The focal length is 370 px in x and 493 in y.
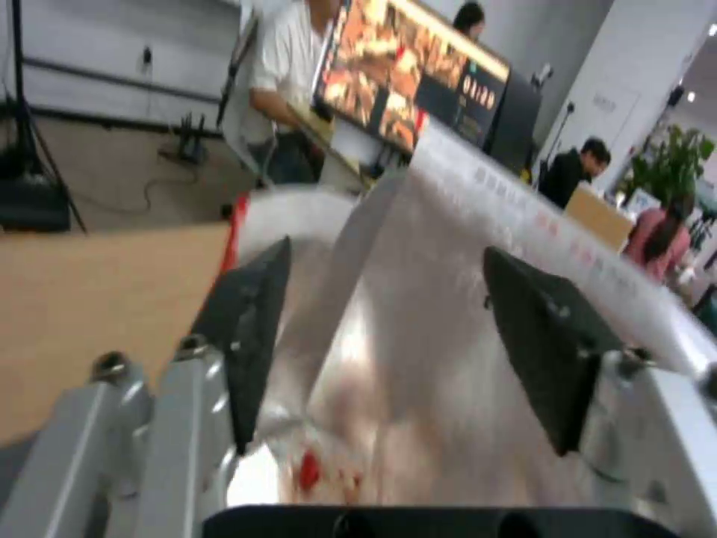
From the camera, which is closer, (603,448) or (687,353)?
(603,448)

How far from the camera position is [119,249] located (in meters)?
0.57

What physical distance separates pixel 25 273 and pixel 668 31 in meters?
5.53

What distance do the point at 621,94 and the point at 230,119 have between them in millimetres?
4548

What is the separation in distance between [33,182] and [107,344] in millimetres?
1782

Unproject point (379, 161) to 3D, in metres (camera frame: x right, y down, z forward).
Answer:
(0.086, -0.322, 1.429)

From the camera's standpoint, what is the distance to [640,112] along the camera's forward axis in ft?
13.56

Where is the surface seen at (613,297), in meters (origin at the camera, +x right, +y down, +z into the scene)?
(0.184, 0.015, 0.260)

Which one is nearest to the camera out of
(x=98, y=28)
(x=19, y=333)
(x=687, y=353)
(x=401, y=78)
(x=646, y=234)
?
(x=687, y=353)

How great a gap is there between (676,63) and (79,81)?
5.53 meters

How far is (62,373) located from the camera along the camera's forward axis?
1.315 feet

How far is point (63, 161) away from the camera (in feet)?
6.67

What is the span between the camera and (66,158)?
2071mm

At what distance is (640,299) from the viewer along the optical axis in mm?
248

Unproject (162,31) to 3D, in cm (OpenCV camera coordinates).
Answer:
(-135.5, -124.2, 250.2)

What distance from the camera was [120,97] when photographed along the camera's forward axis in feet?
8.17

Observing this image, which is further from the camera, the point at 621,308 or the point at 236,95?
the point at 236,95

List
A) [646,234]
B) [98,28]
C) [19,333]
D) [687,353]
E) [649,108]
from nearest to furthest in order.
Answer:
[687,353]
[19,333]
[98,28]
[646,234]
[649,108]

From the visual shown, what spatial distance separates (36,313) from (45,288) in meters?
0.04

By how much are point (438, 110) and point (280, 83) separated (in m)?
0.83

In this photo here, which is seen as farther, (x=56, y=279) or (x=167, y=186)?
(x=167, y=186)

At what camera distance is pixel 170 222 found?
6.807 ft

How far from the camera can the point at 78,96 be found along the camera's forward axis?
91.80 inches
